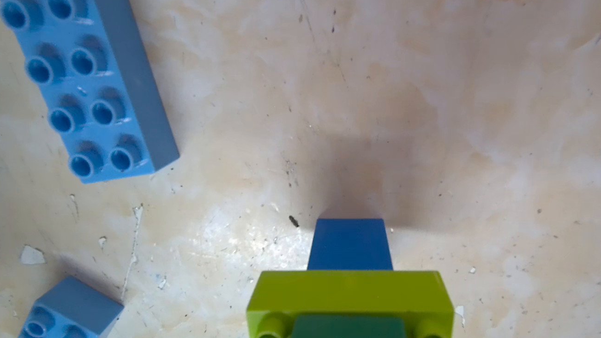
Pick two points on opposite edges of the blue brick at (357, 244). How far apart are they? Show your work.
Real span ≈ 3.2 cm
Edge pixels: (312, 244), (388, 244)
Span in pixels = 388 − 312 = 76 px
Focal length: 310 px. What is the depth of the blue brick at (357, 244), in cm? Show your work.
Depth = focal length × real span / span in pixels = 310 × 3.2 / 76 = 13.1 cm
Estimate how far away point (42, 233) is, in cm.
15.5
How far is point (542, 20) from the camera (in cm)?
11.9
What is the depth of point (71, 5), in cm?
9.9
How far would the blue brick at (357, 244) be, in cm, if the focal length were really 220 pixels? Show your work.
Depth = focal length × real span / span in pixels = 220 × 3.2 / 76 = 9.3 cm
